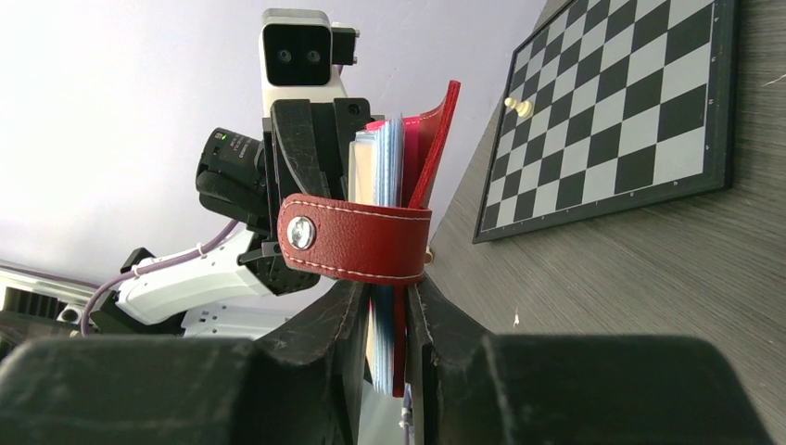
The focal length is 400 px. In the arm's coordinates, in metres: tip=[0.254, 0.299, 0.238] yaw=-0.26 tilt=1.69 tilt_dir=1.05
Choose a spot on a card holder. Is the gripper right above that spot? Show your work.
Card holder: pixel (432, 140)
Going straight down, the gripper lands at: (782, 416)
Gap right in the picture ≈ 0.050 m, ignoring height (the point only appears left of the landing spot because of the viewpoint)
Gap up in the picture ≈ 0.007 m
Picture right, in the arm's axes = (cos(yaw), sin(yaw)) = (cos(-0.26), sin(-0.26)) = (0.966, -0.257)
Picture up, in the arm's axes = (-sin(yaw), cos(yaw)) = (0.257, 0.966)
Move = gap right * picture right + gap up * picture up = 0.050 * (0.966, -0.257) + 0.007 * (0.257, 0.966) = (0.050, -0.006) m
Goal = tip + move = (0.254, 0.299) + (0.050, -0.006) = (0.304, 0.293) m
Distance to move = sqrt(0.050^2 + (-0.006)^2) = 0.050 m
Lined up (within 0.02 m)? 0.050 >= 0.02, so no
